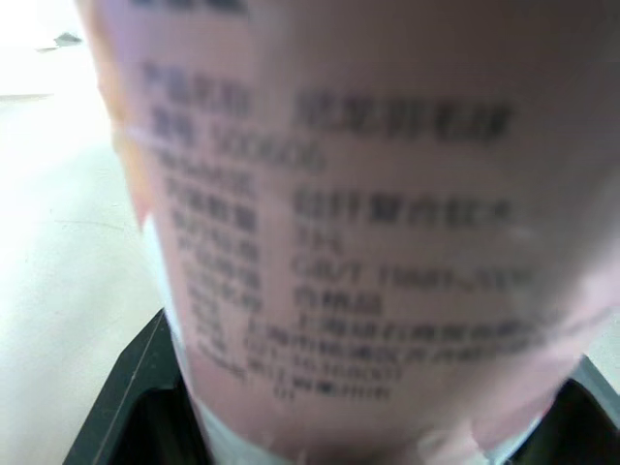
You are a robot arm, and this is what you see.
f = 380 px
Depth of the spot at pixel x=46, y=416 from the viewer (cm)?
~8.4 centimeters

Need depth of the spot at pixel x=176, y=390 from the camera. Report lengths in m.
~0.060 meters

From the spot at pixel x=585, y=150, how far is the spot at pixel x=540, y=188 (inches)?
~0.2 inches

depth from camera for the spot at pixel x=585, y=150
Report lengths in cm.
~3.9 centimeters

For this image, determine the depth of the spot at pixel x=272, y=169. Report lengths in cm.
~4.2 centimeters

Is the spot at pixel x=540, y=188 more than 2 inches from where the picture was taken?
nope

